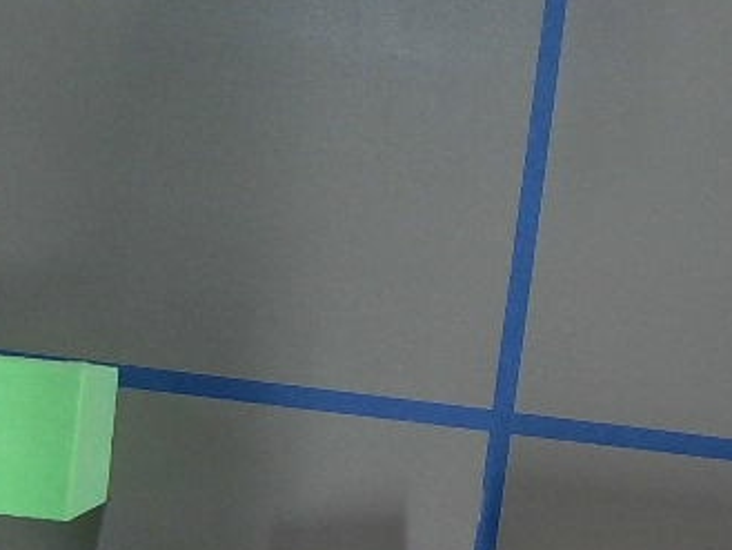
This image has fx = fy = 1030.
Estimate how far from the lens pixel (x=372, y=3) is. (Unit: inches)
Maybe 18.8 in.
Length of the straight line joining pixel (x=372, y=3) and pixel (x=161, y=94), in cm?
The distance is about 10.4 cm.
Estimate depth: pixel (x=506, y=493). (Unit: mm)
The camera is 460 mm from pixel (x=506, y=493).
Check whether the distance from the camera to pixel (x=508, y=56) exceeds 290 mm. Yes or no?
Yes.
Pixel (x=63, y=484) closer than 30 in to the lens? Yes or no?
Yes.
